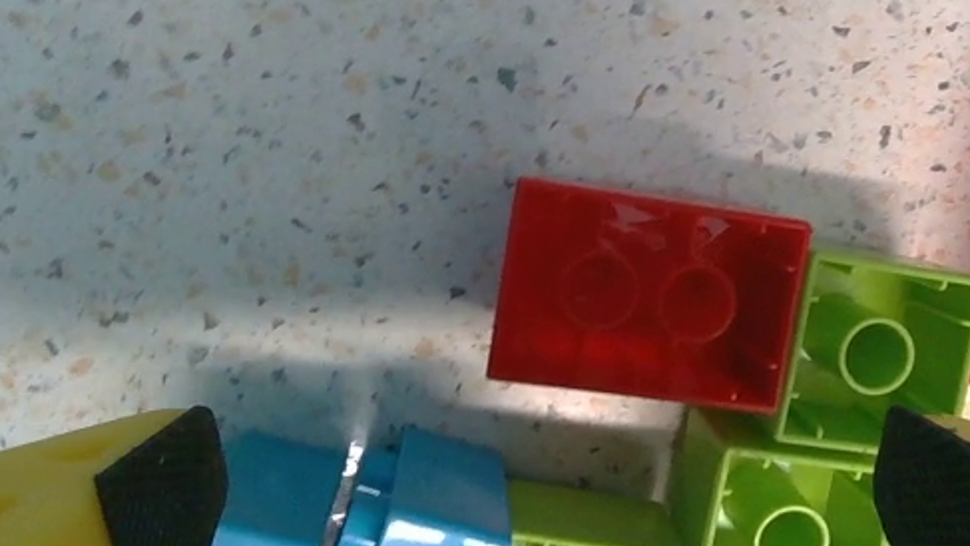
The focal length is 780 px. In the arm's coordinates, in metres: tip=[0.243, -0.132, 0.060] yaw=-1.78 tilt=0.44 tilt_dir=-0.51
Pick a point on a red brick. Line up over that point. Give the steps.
Red brick: pixel (650, 289)
Where the gripper would land: (526, 378)
Offset right in the picture ≈ 0.021 m
Offset up in the picture ≈ 0.013 m
Picture right, in the arm's axes = (cos(yaw), sin(yaw)) = (cos(-1.78), sin(-1.78)) = (-0.208, -0.978)
Picture up, in the arm's axes = (-sin(yaw), cos(yaw)) = (0.978, -0.208)
Move = offset right × picture right + offset up × picture up = 0.021 × (-0.208, -0.978) + 0.013 × (0.978, -0.208) = (0.008, -0.023) m
Goal = tip + move = (0.243, -0.132) + (0.008, -0.023) = (0.251, -0.155) m
Distance to move = √(0.008² + (-0.023)²) = 0.024 m
Already lined up (within 0.02 m)? 0.024 ≥ 0.02, so no
